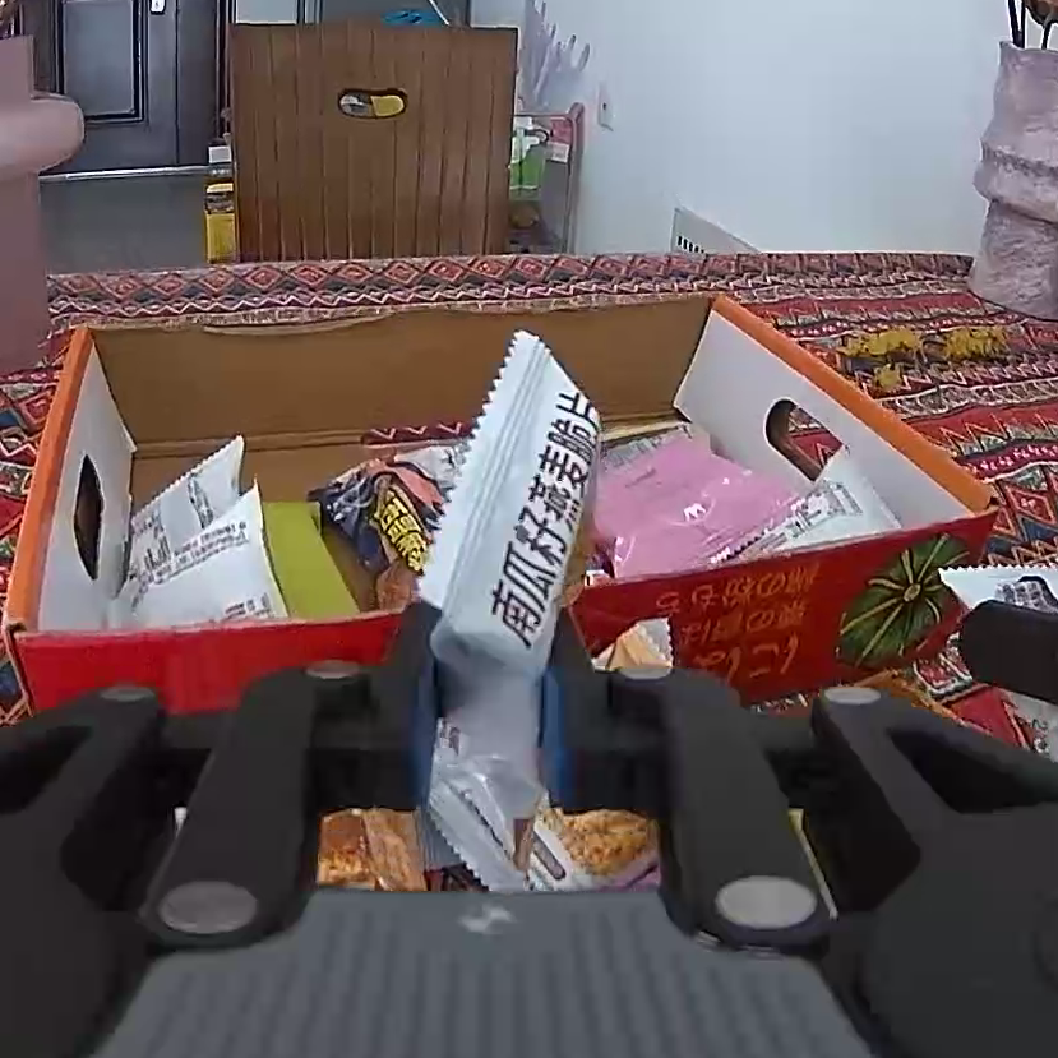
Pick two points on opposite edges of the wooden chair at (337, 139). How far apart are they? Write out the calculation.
Actual size ≈ 37.7 cm
Edge pixels: (233, 141), (511, 136)
Size in pixels = √((511 - 233)² + (141 - 136)²) = 278 px
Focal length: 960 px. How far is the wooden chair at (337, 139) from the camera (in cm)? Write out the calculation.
Depth = focal length · actual size / size in pixels = 960 · 37.7 / 278 = 130.2 cm
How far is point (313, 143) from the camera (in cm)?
123.1
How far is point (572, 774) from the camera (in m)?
0.094
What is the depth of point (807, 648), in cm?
30.2
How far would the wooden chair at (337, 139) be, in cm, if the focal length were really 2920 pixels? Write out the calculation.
Depth = focal length · actual size / size in pixels = 2920 · 37.7 / 278 = 396.0 cm
